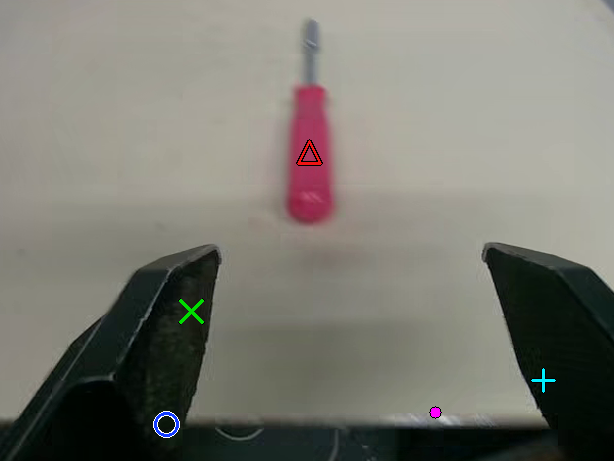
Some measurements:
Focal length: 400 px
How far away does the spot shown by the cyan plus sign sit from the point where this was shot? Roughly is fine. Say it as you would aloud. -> Seven centimetres.
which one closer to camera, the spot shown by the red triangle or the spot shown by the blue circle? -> The spot shown by the blue circle.
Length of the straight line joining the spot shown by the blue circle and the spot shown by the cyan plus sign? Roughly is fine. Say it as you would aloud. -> Seven centimetres.
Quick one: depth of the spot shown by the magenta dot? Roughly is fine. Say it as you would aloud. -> Eleven centimetres.
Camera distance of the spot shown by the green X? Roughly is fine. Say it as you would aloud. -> Eight centimetres.
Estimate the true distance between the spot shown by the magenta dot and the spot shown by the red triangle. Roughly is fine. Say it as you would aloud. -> Twelve centimetres.
